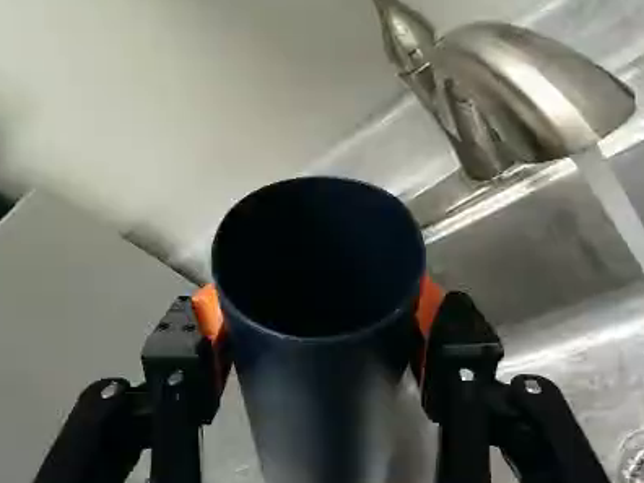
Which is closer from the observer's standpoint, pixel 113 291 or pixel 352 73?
pixel 352 73

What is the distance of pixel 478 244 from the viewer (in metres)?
0.425

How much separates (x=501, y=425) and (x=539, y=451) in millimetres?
11

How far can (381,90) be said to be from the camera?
18.60 inches

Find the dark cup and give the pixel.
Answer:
(324,413)

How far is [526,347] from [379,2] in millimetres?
423

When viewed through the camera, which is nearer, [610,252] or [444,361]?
[444,361]

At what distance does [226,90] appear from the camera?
1.576 ft

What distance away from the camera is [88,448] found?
106mm

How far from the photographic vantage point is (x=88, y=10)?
42.0 cm

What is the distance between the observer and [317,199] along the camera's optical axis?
151 millimetres

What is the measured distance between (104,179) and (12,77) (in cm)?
17.4

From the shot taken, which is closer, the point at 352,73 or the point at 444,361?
the point at 444,361

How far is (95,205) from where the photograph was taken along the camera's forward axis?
62.5 centimetres

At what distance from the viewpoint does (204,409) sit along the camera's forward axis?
0.437 feet

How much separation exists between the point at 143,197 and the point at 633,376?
669 millimetres

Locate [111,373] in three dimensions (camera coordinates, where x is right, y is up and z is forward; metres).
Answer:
(-0.259, -0.160, 0.489)

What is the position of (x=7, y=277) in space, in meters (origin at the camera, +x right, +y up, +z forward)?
(-0.357, -0.040, 0.439)
